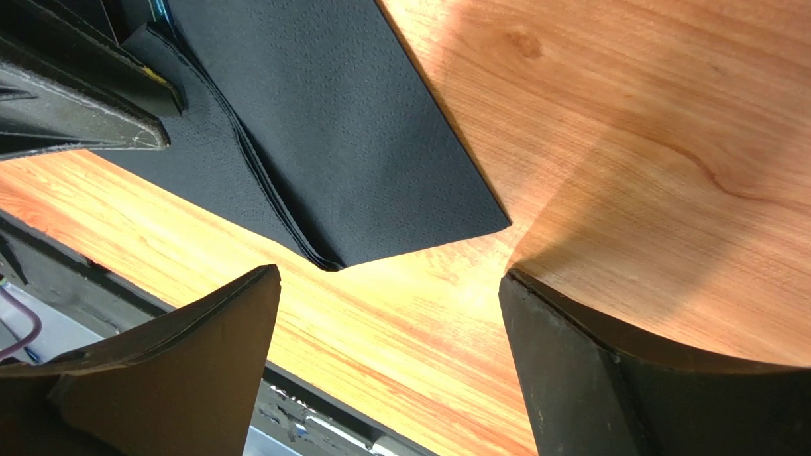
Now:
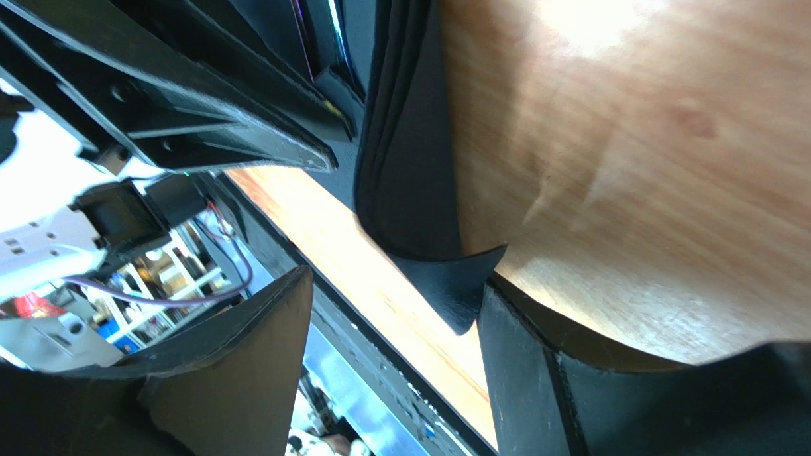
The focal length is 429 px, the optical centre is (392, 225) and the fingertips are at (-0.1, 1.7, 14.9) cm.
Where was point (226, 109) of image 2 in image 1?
[5, 72]
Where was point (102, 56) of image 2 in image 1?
out of view
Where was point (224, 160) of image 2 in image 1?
[5, 148]
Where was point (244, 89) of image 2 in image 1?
[28, 49]
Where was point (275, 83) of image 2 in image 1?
[72, 44]
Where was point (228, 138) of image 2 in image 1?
[5, 118]
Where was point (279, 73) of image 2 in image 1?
[75, 30]
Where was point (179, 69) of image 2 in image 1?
out of view
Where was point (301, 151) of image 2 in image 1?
[123, 125]
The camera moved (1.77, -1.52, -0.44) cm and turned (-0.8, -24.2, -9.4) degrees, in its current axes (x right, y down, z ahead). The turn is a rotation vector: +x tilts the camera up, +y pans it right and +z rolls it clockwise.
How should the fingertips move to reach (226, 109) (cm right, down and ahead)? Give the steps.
In image 1: (5, 72)
Lens distortion: small
Corrected for the turn = (5, 72) rotated by (0.8, 24.2, 9.4) degrees = (274, 63)
Shift in x = 274 - 226 = 48 px
Pixels from centre = 274 - 392 = -118 px
Depth = (focal length · move right - pixels from centre · move ahead) / shift = (429 · 1.77 - (-118) · (-0.44)) / 48 = (759.33 - 51.92) / 48 = 707.41 / 48 = 14.7 cm
Right of the camera = (x - centre x) · depth / focal length = (226 - 392) · 14.7 / 429 = -5.7 cm
Down from the camera = (y - centre y) · depth / focal length = (109 - 225) · 14.7 / 429 = -4.0 cm
From the fingertips = (right, down, depth) - fingertips = (-5.7, -4.0, 14.7) - (-0.1, 1.7, 14.9) = (-5.6, -5.7, -0.2) cm
Would the fingertips close on that exact spot? no
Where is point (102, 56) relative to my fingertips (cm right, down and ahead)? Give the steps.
In image 1: out of view, so can't triangulate
Estimated depth ≈ 13.1 cm
Right of the camera = (x - centre x) · depth / focal length = (102 - 392) · 13.1 / 429 = -8.9 cm
Down from the camera = (y - centre y) · depth / focal length = (56 - 225) · 13.1 / 429 = -5.2 cm
From the fingertips = (right, down, depth) - fingertips = (-8.9, -5.2, 13.1) - (-0.1, 1.7, 14.9) = (-8.8, -6.9, -1.8) cm
Would the fingertips close on that exact spot? no
